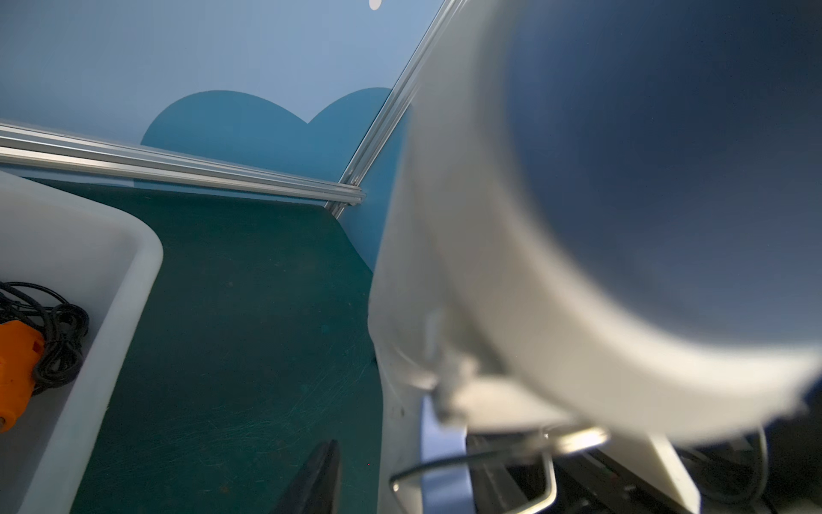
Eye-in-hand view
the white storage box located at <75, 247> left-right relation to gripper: left
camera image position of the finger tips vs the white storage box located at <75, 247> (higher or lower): lower
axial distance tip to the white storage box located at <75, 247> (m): 0.176
